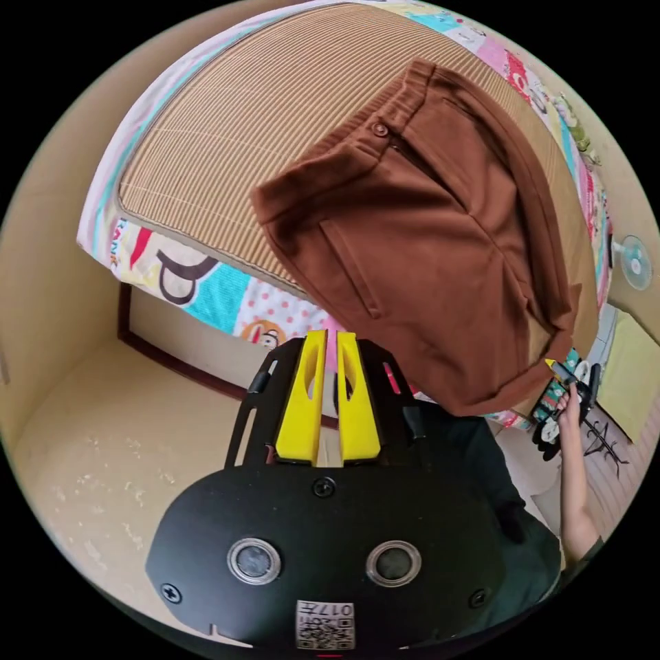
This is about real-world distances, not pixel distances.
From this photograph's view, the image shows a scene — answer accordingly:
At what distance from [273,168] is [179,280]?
0.642 ft

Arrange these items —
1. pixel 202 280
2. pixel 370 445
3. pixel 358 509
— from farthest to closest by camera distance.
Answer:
pixel 202 280 → pixel 370 445 → pixel 358 509

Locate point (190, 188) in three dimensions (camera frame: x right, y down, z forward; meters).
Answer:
(-0.191, -0.200, 0.171)

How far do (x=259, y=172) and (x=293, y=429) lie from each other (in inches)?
10.90

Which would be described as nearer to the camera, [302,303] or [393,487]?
[393,487]

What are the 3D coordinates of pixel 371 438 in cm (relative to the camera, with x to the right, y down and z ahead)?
(1.5, 3.8, 6.6)

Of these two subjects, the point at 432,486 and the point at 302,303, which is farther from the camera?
the point at 302,303

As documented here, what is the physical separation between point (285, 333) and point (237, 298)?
3.30 inches

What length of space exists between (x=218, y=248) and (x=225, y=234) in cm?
2.1

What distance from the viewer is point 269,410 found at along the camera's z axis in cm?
7.4

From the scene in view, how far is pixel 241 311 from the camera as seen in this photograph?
0.818 feet

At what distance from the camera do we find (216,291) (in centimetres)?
23.1

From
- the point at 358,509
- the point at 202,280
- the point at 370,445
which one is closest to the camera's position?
the point at 358,509

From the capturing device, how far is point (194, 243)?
0.20 metres

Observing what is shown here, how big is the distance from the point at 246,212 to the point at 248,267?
0.07 meters

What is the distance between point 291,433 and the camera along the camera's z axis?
67 millimetres

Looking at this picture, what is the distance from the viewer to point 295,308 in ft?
0.86

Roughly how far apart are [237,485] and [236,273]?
0.800ft

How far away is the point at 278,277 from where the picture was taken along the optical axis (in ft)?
0.79

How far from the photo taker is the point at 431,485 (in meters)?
0.04

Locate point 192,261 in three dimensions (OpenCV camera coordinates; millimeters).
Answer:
(-191, -103, 211)

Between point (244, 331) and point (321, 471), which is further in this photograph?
point (244, 331)

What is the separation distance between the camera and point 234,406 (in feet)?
2.97
